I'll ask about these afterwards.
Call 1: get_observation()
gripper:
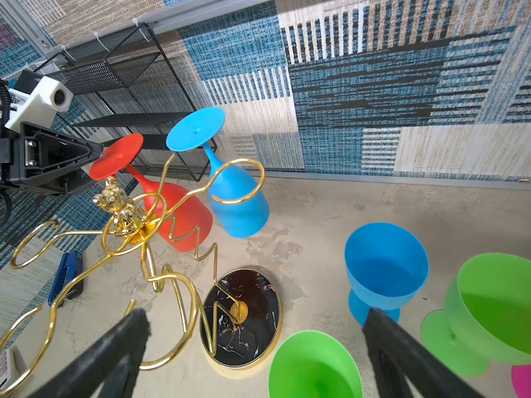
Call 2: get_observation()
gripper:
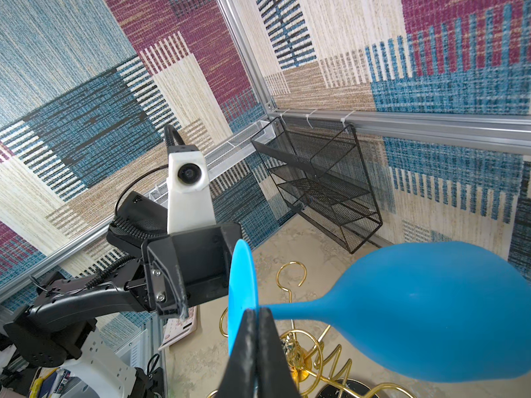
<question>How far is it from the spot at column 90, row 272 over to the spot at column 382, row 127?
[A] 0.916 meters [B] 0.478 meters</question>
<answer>[A]</answer>
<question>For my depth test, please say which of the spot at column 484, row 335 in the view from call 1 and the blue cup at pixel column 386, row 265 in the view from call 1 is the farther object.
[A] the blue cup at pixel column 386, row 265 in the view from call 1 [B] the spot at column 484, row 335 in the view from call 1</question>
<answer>[A]</answer>
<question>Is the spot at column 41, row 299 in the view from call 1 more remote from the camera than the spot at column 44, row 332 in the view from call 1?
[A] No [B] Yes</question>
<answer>[B]</answer>
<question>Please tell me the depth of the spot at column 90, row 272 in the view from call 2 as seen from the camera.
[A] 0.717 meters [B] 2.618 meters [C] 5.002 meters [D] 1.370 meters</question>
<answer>[A]</answer>
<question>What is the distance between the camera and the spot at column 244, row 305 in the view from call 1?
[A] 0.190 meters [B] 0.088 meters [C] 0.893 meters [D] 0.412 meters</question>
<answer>[D]</answer>
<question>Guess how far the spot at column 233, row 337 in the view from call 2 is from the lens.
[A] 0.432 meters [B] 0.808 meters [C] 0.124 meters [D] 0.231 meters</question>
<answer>[C]</answer>
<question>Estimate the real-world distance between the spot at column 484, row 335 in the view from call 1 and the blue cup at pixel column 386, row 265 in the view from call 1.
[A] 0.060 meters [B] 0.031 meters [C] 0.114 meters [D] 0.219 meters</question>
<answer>[C]</answer>
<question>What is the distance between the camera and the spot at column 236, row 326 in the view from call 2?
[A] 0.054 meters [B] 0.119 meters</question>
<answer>[B]</answer>
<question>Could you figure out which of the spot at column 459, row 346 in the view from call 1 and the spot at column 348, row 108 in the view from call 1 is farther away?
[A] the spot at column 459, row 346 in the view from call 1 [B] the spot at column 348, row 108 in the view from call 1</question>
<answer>[B]</answer>
